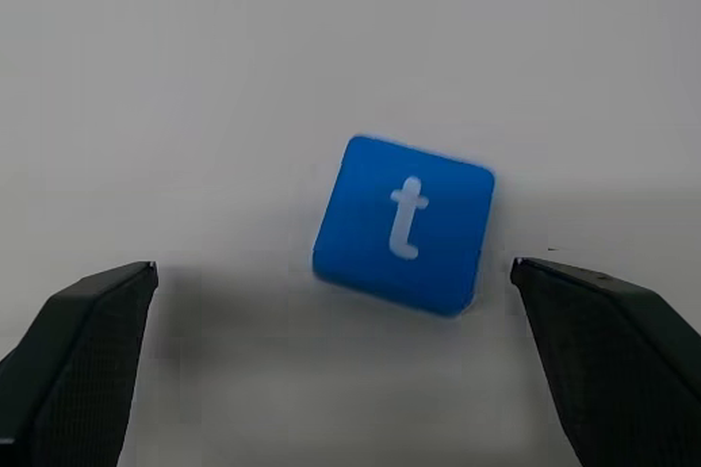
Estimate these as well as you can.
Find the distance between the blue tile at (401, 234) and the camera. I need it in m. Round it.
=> ~0.10 metres.
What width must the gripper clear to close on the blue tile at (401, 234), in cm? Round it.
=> ~3 centimetres.
